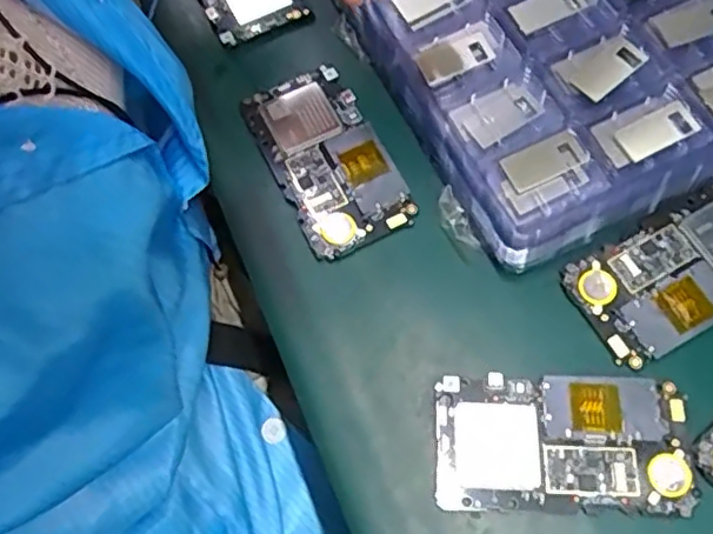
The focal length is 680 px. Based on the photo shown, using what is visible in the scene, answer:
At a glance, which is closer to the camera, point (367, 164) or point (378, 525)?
point (378, 525)

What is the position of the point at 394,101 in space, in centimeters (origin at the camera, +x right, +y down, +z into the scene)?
(2.5, -10.7, 44.1)

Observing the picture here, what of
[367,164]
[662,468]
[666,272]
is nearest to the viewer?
[662,468]

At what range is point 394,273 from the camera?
1.285 ft

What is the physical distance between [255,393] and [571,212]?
0.277 m

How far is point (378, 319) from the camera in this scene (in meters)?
0.380

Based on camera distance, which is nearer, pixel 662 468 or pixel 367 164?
pixel 662 468

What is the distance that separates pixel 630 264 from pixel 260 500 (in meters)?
0.300

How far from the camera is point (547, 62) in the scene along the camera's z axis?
0.406 meters

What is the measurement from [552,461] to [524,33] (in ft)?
0.812

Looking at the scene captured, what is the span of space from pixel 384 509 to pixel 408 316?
0.335ft

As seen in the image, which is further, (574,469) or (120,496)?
(120,496)

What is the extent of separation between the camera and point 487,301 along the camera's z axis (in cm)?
37.9

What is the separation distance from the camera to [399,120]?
0.434 m

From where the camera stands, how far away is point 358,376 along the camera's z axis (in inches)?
14.45

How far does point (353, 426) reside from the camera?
356 millimetres

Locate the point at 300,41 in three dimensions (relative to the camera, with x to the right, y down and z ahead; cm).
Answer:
(-3.7, -15.1, 45.8)

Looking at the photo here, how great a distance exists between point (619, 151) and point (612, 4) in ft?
0.323

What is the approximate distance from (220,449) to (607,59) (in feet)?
1.175

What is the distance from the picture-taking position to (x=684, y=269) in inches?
14.67

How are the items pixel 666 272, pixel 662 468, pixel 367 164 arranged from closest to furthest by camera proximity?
pixel 662 468
pixel 666 272
pixel 367 164

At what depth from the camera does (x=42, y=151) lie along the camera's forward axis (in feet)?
0.792

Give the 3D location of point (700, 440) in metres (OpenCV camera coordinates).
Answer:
(0.171, 0.086, 0.340)
